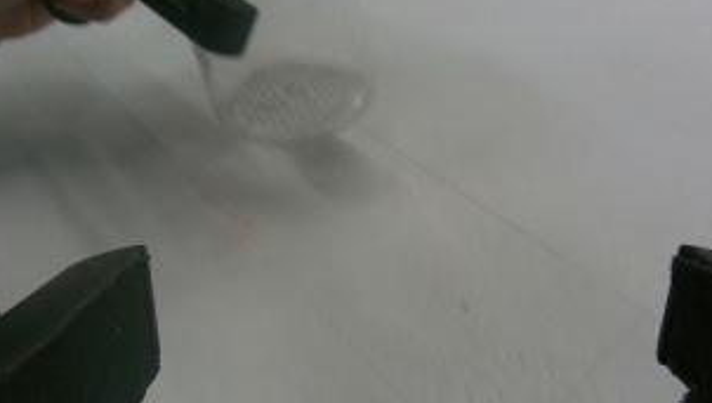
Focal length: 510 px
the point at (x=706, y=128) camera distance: 0.266 metres
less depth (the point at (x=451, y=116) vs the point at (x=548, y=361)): the point at (x=548, y=361)
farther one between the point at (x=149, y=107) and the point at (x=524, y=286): the point at (x=149, y=107)
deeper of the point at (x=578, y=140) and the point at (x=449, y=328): the point at (x=578, y=140)
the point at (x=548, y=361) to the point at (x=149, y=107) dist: 0.283 metres
